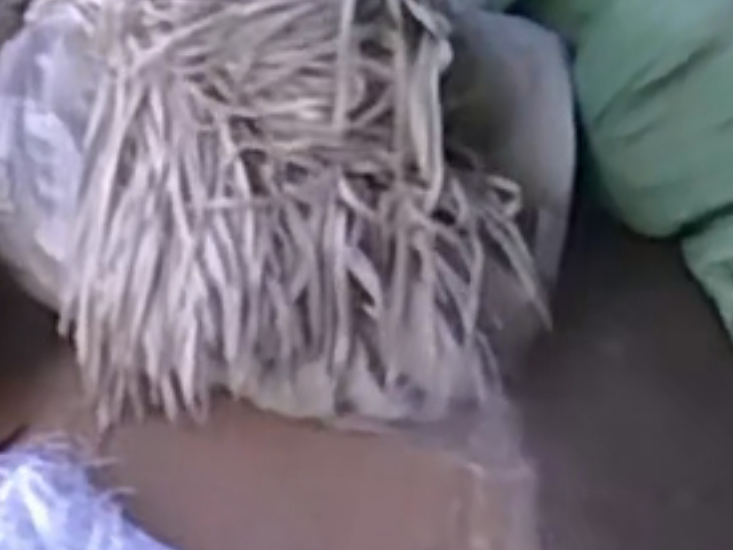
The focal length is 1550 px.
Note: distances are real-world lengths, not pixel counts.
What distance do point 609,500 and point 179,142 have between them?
0.435 metres

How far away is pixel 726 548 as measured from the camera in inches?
45.64

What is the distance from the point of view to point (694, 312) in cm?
133.1

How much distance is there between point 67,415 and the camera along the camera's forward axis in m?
1.311

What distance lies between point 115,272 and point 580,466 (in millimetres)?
395

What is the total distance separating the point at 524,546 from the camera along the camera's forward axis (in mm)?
1173

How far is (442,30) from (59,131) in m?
0.325

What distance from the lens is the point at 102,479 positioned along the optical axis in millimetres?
1130

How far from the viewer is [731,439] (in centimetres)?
124.9

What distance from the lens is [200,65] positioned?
1.221 meters

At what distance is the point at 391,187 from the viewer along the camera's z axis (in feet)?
4.099

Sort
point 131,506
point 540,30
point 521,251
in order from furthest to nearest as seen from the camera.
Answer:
point 540,30 → point 521,251 → point 131,506

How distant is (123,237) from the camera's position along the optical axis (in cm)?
119.4

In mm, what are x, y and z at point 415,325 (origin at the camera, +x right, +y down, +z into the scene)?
(38, 40, 1233)

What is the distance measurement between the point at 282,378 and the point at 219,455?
80mm

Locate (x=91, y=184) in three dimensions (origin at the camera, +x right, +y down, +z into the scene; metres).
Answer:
(-0.222, -0.073, 1.237)

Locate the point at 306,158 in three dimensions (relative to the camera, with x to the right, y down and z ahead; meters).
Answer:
(-0.048, -0.093, 1.240)

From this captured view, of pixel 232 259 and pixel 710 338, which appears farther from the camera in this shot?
pixel 710 338

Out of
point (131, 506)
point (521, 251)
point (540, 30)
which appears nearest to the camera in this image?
point (131, 506)

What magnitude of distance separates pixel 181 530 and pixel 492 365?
0.916 ft

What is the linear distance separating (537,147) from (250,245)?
34.2 centimetres
